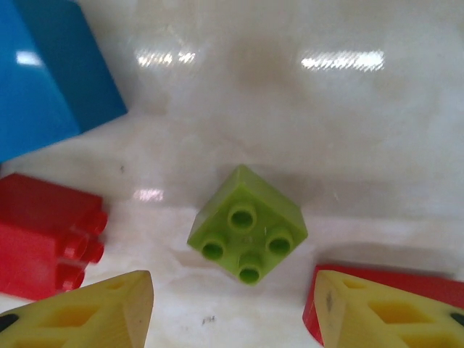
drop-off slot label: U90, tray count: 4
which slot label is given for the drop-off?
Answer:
The drop-off slot label is U90.
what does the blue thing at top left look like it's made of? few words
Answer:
Smooth, shiny plastic
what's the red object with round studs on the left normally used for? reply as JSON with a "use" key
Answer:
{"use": "building toy structures by snapping pieces together"}
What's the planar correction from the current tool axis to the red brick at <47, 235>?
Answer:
Lining the jaws up with the red brick at <47, 235> requires a translation of 6.2 cm left and 1.4 cm up.
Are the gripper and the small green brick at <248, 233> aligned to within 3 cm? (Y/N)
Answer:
Y
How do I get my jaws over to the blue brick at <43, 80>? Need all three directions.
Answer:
In the end effector's own frame, reaching the blue brick at <43, 80> takes a move of 4.8 cm left, 6.3 cm up and 0.6 cm forward.
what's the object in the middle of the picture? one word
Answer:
Brick
